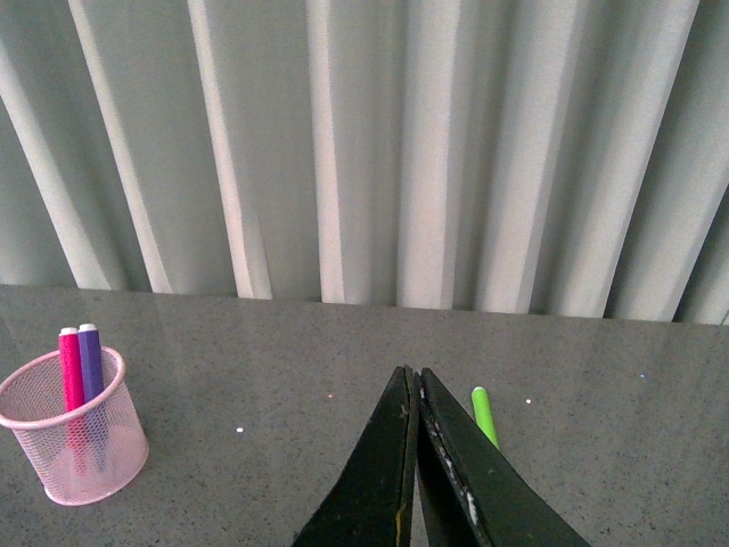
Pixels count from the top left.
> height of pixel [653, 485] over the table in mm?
0
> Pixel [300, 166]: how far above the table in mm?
190
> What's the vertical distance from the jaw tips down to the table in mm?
266
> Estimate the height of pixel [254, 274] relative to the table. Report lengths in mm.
43
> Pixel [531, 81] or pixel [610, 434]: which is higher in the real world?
pixel [531, 81]
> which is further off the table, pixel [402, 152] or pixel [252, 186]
pixel [402, 152]
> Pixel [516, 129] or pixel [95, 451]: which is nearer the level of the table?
pixel [95, 451]
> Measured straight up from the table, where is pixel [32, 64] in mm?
312
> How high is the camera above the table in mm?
332
